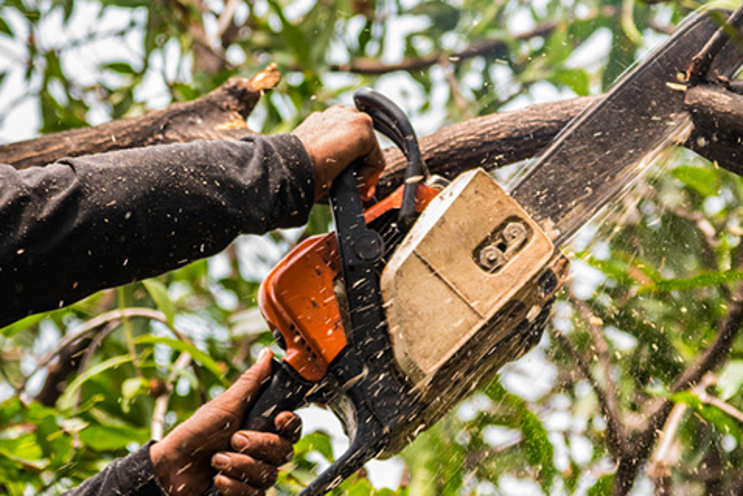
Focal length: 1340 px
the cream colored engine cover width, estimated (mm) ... 129
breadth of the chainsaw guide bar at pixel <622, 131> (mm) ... 77
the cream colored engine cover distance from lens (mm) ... 1160
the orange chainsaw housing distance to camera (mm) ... 1166
